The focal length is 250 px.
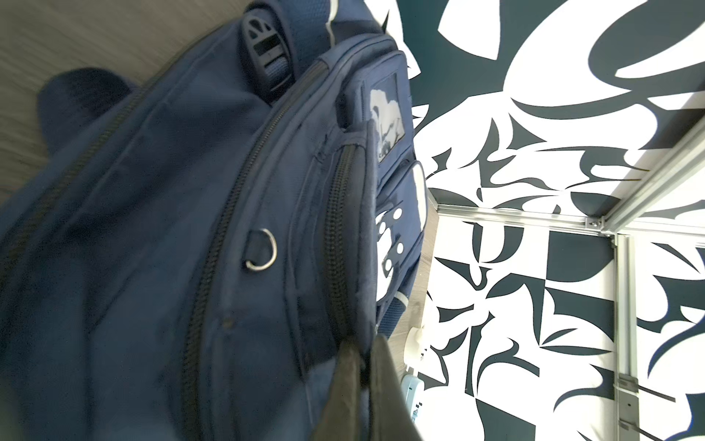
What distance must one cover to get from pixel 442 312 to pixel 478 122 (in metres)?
0.546

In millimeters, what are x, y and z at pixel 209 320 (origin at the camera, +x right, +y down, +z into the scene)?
(-49, 33, 80)

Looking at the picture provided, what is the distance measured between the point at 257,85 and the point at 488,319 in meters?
0.779

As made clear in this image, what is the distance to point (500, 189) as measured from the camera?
63.6cm

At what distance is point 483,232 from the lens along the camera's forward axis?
2.537 ft

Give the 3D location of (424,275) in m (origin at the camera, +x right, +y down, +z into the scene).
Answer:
(0.180, 0.170, 0.700)

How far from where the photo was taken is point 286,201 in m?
0.106

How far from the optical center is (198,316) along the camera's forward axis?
0.080 metres

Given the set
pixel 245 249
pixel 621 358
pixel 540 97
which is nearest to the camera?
pixel 245 249

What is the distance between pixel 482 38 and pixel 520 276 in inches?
24.32

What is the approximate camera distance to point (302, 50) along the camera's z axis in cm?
17.5

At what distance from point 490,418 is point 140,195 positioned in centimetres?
84.4

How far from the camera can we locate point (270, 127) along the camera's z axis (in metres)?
0.109

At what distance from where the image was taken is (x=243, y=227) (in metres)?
0.091

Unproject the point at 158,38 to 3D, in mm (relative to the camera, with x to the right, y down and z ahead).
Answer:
(-125, -99, 152)

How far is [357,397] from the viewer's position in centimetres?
6.6

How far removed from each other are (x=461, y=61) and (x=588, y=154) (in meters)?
0.302

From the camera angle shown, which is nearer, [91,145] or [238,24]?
[91,145]

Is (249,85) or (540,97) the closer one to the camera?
(249,85)

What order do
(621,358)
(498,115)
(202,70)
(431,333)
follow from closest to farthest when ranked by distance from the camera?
1. (202,70)
2. (498,115)
3. (621,358)
4. (431,333)

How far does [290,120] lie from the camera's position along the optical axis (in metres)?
0.115

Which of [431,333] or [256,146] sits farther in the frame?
[431,333]
